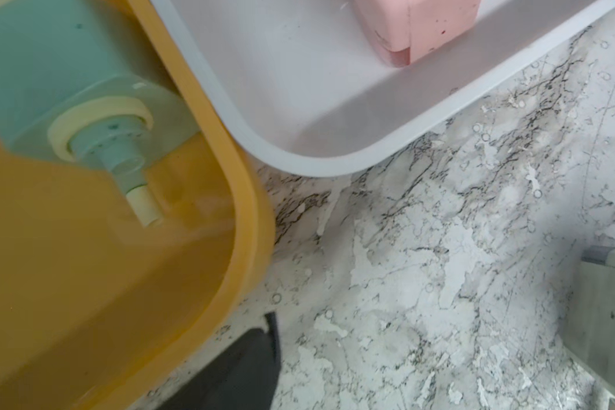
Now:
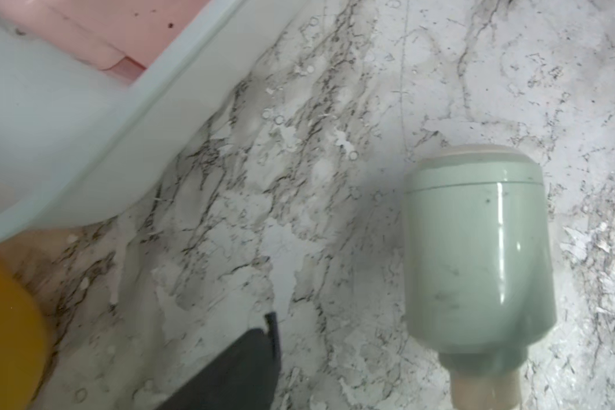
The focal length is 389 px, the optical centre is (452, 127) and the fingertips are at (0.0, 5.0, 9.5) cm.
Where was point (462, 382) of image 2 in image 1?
out of view
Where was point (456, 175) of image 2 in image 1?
out of view
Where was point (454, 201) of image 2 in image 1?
out of view
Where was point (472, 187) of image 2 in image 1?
out of view
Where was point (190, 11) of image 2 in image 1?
[460, 27]
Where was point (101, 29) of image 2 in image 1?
[415, 26]
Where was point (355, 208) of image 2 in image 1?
[527, 239]
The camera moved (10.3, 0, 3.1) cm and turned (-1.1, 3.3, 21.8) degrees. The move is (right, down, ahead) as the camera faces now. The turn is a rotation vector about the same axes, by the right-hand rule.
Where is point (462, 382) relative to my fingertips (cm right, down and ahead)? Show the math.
In image 1: out of view, so can't triangulate
Depth by eye ≈ 12.7 cm
Right of the camera ≈ 0.3 cm
Down from the camera ≈ 7.8 cm
From the fingertips = (right, down, depth) − fingertips = (0.3, 7.8, 12.7) − (0.0, 5.0, 9.5) = (0.3, 2.8, 3.2) cm
Would closing now pinch that exact spot? no
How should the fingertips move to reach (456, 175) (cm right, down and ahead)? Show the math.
In image 1: out of view, so can't triangulate
Depth by eye ≈ 12.8 cm
Right of the camera = (x − centre x) × depth ÷ focal length = (456 − 452) × 12.8 ÷ 389 = 0.1 cm
Down from the camera = (y − centre y) × depth ÷ focal length = (175 − 127) × 12.8 ÷ 389 = 1.6 cm
From the fingertips = (right, down, depth) − fingertips = (0.1, 1.6, 12.8) − (0.0, 5.0, 9.5) = (0.1, -3.4, 3.3) cm
Would closing now pinch that exact spot? no
